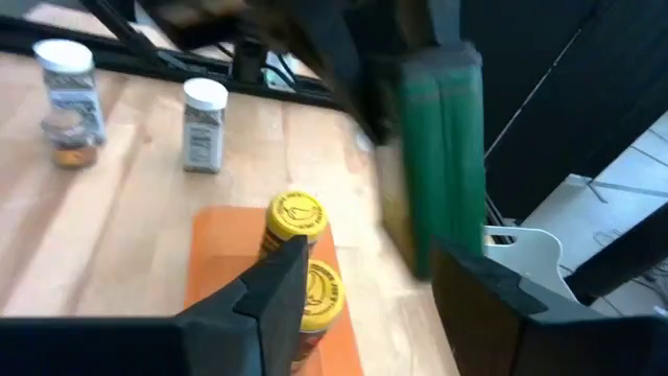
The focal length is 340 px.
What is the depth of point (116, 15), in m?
0.473
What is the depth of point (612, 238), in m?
2.227
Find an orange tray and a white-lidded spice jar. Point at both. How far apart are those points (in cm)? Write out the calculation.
Orange tray: at (228, 228), depth: about 30.7 cm
White-lidded spice jar: at (205, 92), depth: about 36.3 cm
Difference across the image: about 14.6 cm
Depth difference = 36.3 - 30.7 = 5.6 cm
Distance = sqrt(difference across the image^2 + depth difference^2) = sqrt(14.6^2 + 5.6^2) = 15.6 cm
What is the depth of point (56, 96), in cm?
34.8
